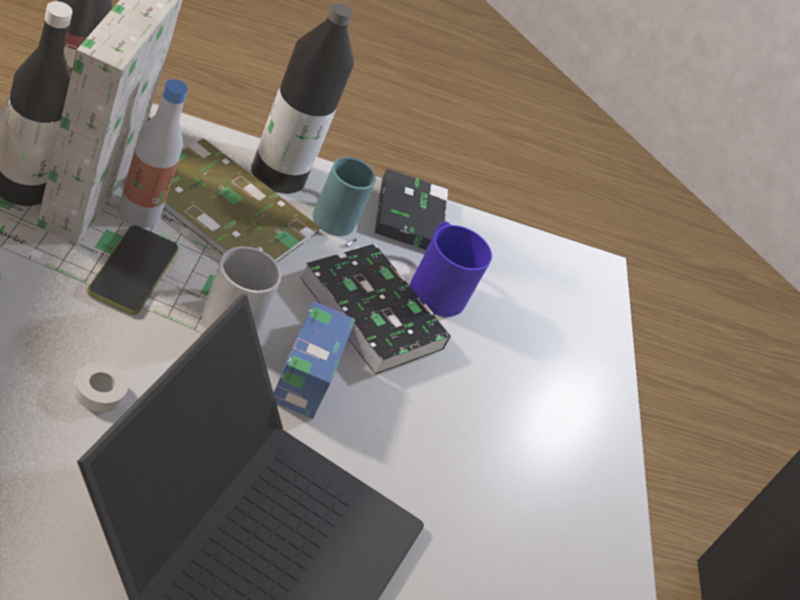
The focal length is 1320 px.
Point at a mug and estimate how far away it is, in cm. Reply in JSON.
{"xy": [246, 275], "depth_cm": 176.8}
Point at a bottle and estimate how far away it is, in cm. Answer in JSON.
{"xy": [35, 113], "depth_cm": 167.4}
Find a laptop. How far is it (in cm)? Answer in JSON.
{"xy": [234, 489], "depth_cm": 157.6}
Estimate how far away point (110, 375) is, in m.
1.618
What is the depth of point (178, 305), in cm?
176.1
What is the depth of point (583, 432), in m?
1.870
